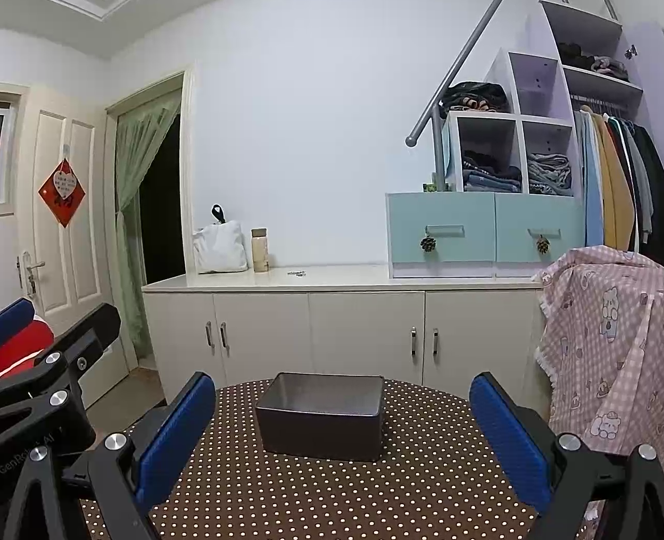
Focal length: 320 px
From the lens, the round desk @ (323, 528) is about 8.7 inches away.
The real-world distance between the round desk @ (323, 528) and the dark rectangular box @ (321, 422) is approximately 4.7 inches.
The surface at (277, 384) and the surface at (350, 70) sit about 57.9 inches from each other.
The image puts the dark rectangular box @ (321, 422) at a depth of 12.5 inches.
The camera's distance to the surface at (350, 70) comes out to 52.8 inches.
